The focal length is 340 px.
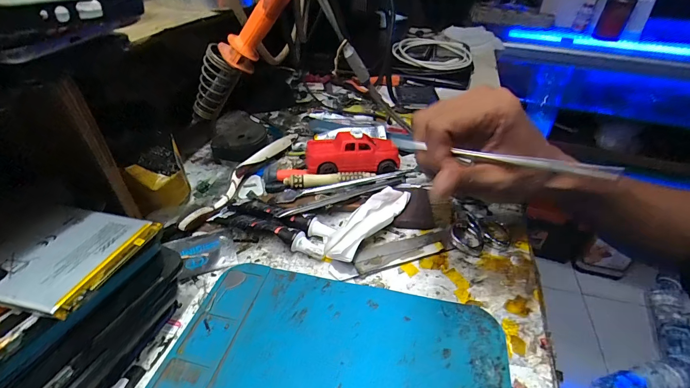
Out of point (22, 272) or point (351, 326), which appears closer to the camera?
point (22, 272)

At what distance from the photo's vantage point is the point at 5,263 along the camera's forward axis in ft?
0.526

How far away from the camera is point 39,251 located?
16.8cm

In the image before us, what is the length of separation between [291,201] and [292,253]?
55mm

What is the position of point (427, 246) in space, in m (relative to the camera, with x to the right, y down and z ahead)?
(0.066, 0.042, 0.272)

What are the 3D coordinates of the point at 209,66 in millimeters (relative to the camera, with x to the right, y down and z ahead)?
(-121, -114, 304)

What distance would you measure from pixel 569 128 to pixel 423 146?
3.854 ft

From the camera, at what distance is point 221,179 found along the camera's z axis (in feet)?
1.122

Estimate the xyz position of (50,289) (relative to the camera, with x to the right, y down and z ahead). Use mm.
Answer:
(-129, 42, 149)

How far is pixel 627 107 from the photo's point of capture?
1130mm

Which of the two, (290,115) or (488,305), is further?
(290,115)

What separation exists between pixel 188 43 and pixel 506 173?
1.467 feet

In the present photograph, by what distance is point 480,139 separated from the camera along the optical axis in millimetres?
215

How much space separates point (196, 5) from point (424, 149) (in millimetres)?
275

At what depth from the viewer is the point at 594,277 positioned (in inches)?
51.11

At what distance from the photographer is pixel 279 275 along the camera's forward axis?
0.254m

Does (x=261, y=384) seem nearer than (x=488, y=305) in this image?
Yes

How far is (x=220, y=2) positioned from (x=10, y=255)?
0.281 metres

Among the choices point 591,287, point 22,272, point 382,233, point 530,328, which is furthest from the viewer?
point 591,287

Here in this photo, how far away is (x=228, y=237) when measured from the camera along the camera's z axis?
0.934ft

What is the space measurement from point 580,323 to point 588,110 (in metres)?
0.741

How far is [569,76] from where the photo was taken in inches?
37.65

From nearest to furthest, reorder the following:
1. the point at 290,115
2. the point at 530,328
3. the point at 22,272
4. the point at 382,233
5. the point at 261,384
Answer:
the point at 22,272
the point at 261,384
the point at 530,328
the point at 382,233
the point at 290,115
